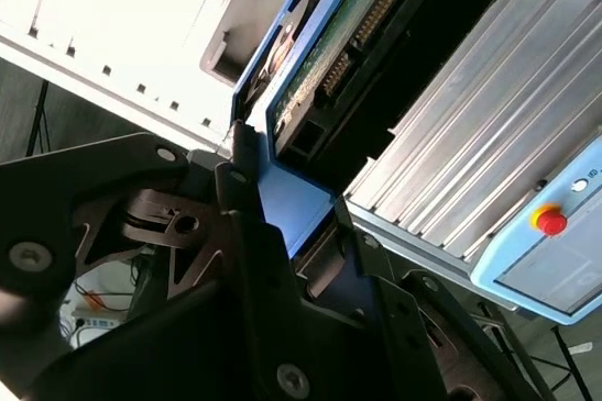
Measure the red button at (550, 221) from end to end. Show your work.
True size ≈ 3.1 cm
Endpoints: (542, 213), (562, 232)
Apparent size = √((562 - 542)² + (232 - 213)²) = 28 px
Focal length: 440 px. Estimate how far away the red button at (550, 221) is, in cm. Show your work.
Distance from the camera = focal length × true size / apparent size = 440 × 3.1 / 28 = 48.7 cm
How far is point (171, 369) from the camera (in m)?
0.065
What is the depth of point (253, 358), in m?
0.067
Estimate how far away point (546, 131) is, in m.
0.501
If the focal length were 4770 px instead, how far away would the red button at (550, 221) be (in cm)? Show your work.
Distance from the camera = focal length × true size / apparent size = 4770 × 3.1 / 28 = 528.1 cm
